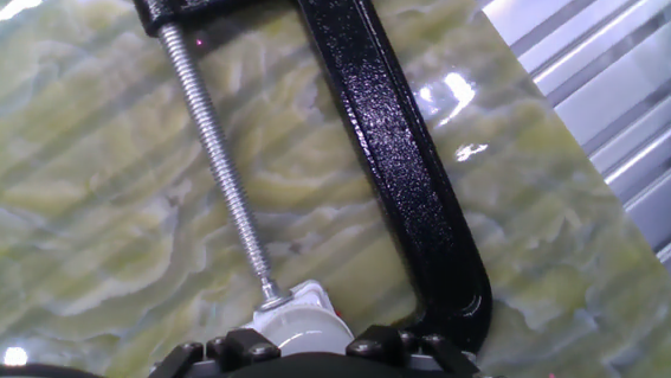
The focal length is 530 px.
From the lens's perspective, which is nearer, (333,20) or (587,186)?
(333,20)

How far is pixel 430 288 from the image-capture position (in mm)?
325

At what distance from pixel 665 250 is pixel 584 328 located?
75 millimetres

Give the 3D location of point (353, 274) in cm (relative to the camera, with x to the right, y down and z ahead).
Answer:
(1.1, 5.4, 33.8)

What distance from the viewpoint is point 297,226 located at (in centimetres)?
33.6

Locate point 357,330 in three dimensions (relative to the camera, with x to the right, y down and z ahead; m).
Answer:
(0.014, 0.088, 0.337)

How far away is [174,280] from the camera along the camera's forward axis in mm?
329

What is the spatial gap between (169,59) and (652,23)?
313mm

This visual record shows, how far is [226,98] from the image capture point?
33.5cm

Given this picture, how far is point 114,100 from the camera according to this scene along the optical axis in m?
0.330

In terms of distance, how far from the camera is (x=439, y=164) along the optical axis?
0.332 m

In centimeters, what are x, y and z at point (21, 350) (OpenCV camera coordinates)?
(-18.9, 9.7, 32.1)

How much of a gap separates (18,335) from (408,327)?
23.5 cm

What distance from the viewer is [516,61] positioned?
35.0 centimetres

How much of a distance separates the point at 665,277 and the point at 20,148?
0.415 metres

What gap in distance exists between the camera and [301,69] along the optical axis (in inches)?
13.35

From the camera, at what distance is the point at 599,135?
1.161 feet

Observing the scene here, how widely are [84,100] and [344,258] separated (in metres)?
0.190

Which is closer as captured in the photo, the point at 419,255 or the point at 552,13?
the point at 419,255

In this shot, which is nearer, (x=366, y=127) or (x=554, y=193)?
(x=366, y=127)

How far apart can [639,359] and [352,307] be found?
0.615ft
